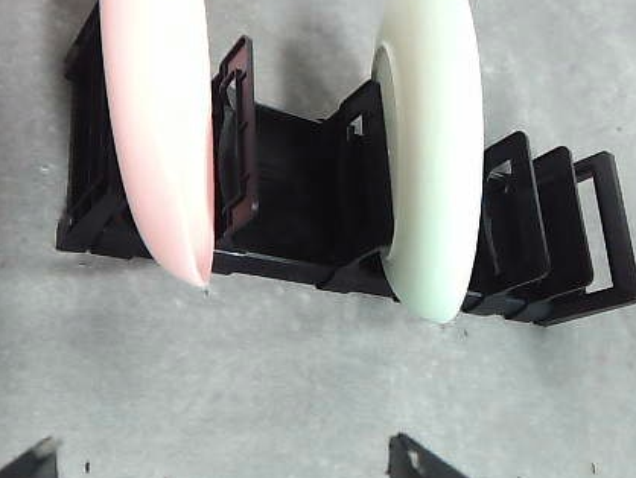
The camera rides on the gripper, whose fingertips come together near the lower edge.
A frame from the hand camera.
tool-frame move to the green plate @ (429, 134):
right by 9 centimetres, up by 3 centimetres and forward by 22 centimetres
sideways alignment to the rack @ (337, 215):
right by 7 centimetres
the pink plate @ (162, 93) fingertip range:
17 centimetres
approach-axis distance from the gripper tips to the rack:
33 centimetres
